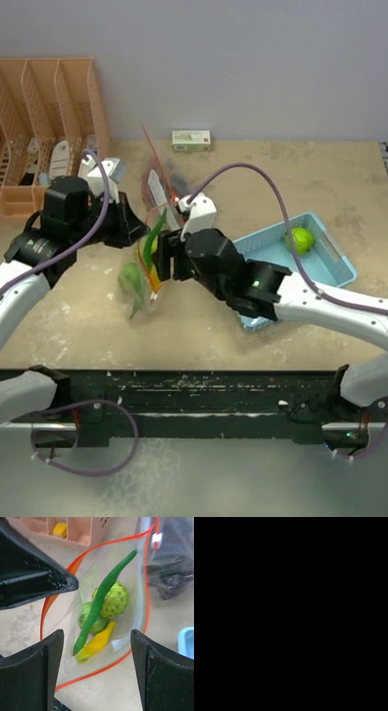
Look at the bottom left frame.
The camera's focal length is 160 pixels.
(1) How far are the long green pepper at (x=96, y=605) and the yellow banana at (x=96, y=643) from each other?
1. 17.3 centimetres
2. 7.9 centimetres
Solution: 2
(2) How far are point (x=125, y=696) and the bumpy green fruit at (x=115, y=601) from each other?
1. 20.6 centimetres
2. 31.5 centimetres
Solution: 1
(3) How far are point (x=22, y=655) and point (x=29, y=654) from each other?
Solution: 0.4 centimetres.
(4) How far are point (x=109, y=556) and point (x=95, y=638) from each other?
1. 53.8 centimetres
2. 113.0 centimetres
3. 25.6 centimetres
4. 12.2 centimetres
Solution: 3
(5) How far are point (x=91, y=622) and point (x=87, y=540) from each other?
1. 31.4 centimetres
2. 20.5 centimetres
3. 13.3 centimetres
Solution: 1
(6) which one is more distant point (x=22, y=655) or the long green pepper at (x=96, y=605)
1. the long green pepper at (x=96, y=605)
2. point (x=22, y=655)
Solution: 1
